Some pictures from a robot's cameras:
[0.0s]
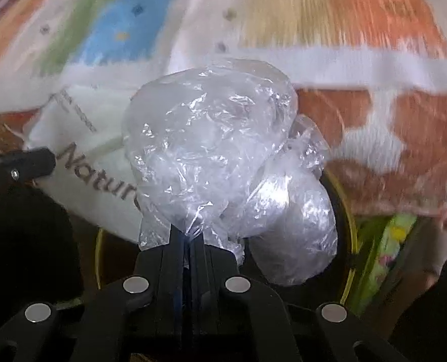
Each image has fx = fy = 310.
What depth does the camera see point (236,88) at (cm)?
12.8 cm
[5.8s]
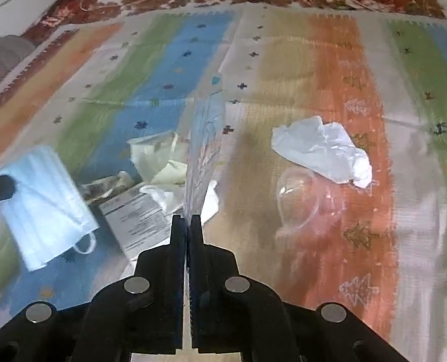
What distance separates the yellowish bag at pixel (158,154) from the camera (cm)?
38.8 cm
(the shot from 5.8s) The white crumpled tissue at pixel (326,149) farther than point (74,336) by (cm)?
28.6 cm
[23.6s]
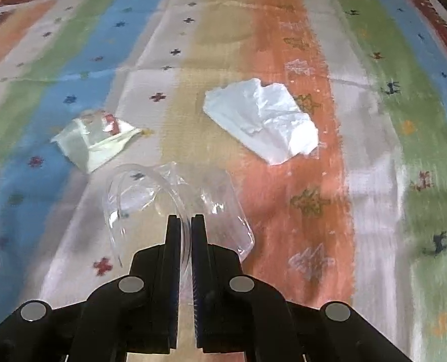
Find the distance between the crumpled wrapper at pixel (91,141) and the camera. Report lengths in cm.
32.4 cm
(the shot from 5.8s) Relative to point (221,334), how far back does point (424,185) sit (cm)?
27.2 cm
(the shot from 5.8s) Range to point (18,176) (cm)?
21.9 cm
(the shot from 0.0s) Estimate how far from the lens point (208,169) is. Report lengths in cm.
11.6 cm
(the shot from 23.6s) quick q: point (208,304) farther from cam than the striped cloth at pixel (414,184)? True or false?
false
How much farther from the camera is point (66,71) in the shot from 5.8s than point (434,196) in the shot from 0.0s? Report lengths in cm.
38.4 cm
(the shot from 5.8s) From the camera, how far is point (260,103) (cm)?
47.7 cm
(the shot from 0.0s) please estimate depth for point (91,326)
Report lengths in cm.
6.2 cm
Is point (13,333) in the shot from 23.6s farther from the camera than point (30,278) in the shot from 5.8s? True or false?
false
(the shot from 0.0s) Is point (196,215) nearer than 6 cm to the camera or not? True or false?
false
